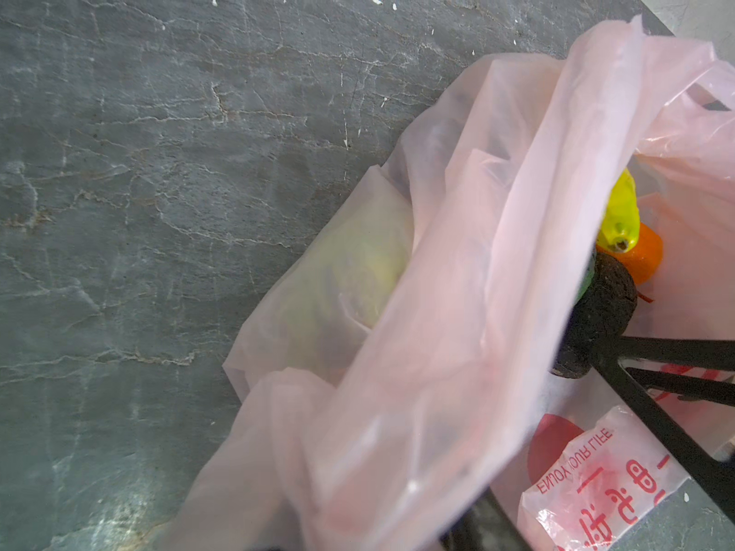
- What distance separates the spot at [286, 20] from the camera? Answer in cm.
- 18.9 centimeters
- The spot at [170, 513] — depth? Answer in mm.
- 139 millimeters
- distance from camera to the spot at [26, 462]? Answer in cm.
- 12.8 centimeters
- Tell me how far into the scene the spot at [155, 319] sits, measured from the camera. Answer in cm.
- 14.7 centimeters
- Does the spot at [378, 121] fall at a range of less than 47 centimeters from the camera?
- Yes
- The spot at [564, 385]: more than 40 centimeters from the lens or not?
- No
